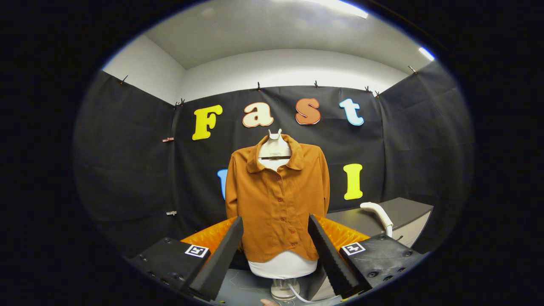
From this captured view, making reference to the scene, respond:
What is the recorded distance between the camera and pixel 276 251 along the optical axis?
0.460 metres

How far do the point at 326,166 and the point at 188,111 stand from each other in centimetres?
120.0

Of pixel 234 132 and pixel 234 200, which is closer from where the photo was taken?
pixel 234 200

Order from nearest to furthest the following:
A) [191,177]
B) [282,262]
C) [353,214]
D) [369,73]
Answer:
1. [282,262]
2. [353,214]
3. [191,177]
4. [369,73]

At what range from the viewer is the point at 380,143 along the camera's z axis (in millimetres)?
1025

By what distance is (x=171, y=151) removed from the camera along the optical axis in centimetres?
89.6

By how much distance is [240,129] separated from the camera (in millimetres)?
1016

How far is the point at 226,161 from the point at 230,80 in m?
0.969

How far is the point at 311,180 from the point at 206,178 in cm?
78.8

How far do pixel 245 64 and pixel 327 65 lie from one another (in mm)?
939

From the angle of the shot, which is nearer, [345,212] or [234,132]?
[345,212]

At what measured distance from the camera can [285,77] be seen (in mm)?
1150

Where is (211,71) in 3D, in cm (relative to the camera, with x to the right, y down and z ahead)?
(-75.0, -117.7, 120.3)

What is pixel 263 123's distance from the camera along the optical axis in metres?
1.030

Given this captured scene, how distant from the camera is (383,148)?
3.338ft

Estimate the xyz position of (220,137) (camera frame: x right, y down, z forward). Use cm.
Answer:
(-41.6, -18.1, 99.4)

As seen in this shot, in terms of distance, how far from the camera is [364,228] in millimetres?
404

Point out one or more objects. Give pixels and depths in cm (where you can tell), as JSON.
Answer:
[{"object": "white garment steamer", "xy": [380, 213], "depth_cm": 41.7}, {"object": "brown buttoned shirt", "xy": [278, 199], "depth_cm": 51.3}, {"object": "white mannequin torso", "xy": [282, 265]}, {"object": "clear stand", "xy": [284, 291]}, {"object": "grey table", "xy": [403, 212]}]
